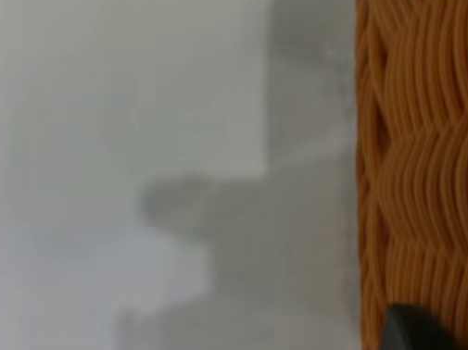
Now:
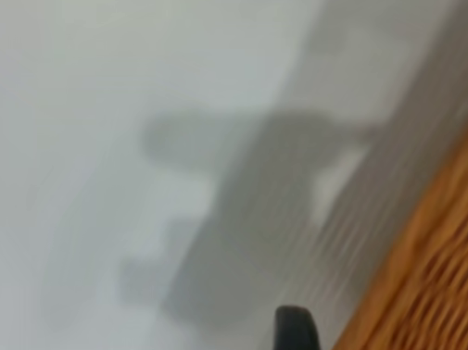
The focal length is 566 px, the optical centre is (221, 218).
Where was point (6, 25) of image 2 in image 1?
[86, 38]
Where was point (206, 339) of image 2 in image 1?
[281, 341]
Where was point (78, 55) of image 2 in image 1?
[155, 64]
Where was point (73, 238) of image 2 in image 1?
[149, 241]
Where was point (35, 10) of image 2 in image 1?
[115, 24]
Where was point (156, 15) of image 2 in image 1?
[230, 24]
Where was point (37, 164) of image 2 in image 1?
[114, 169]
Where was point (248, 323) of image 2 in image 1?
[325, 324]
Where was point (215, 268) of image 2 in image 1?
[290, 269]
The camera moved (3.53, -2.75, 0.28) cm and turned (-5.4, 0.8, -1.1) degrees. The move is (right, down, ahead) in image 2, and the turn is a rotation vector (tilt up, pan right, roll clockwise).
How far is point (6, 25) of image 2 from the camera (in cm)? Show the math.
Same point in image 1: (86, 38)
Lens distortion: small
Without the rotation = (86, 38) rotated by (5.4, -0.8, 1.1) degrees = (77, -26)
Shift in x = 77 − 6 = 71 px
Pixels from centre = 77 − 221 = -144 px
Depth = (focal length × move right − pixels from centre × move ahead) / shift = (566 × 3.53 − (-144) × 0.28) / 71 = (1997.98 − (-40.32)) / 71 = 2038.3 / 71 = 28.7 cm
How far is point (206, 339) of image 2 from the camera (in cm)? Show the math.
Same point in image 1: (281, 341)
Lens distortion: small
Without the rotation = (281, 341) rotated by (5.4, -0.8, 1.1) degrees = (270, 287)
Shift in x = 270 − 206 = 64 px
Pixels from centre = 270 − 221 = 49 px
Depth = (focal length × move right − pixels from centre × move ahead) / shift = (566 × 3.53 − 49 × 0.28) / 64 = (1997.98 − 13.72) / 64 = 1984.26 / 64 = 31.0 cm
